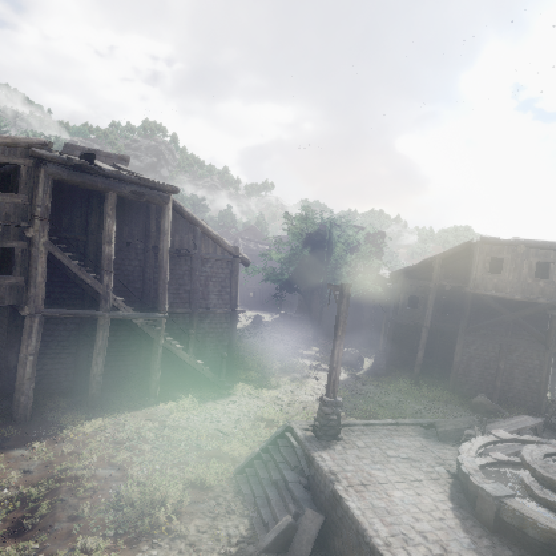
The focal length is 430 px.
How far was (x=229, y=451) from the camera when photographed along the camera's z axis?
47.9ft

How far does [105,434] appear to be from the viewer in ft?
50.2

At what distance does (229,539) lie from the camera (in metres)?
9.95

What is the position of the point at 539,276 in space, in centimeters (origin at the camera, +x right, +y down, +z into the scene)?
(1925, -13, 2913)

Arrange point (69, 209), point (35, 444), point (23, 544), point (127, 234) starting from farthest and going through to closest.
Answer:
point (127, 234)
point (69, 209)
point (35, 444)
point (23, 544)

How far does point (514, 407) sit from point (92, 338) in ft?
71.2

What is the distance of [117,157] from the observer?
110 feet

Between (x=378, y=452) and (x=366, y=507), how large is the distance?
309cm

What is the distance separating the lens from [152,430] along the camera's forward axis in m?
15.8

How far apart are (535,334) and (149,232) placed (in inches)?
843

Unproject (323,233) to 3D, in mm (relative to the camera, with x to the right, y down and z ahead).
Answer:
(3880, -3501, 34515)

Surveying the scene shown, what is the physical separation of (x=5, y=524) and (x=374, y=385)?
18.7 meters

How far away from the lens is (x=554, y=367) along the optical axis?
3038 cm

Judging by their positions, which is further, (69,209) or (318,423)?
(69,209)

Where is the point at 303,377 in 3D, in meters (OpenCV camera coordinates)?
(1.59, 5.77, 24.20)

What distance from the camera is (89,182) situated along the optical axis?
17.2m

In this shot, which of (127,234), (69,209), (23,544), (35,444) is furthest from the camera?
(127,234)

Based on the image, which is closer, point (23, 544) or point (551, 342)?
point (23, 544)

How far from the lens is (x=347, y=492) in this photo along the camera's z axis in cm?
945

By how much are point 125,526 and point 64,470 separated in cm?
381

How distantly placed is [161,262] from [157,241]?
250 cm

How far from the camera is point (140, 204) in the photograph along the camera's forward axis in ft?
68.0
